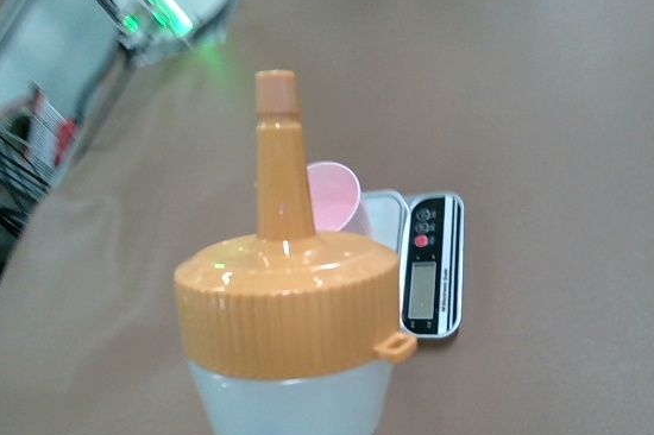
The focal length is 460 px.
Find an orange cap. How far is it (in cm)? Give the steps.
Pixel: (285, 302)
Endpoints: (256, 87), (305, 377)
Size in the image = √((305 - 256)² + (377 - 87)²) = 294 px
True size ≈ 6.1 cm
Distance from the camera = focal length × true size / size in the image = 460 × 6.1 / 294 = 9.5 cm
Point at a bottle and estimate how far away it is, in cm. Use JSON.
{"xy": [294, 338], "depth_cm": 9.4}
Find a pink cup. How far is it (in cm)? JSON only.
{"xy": [333, 183], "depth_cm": 37.1}
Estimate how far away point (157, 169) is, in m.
0.662
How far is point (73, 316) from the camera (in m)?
0.593
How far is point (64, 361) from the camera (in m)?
0.564
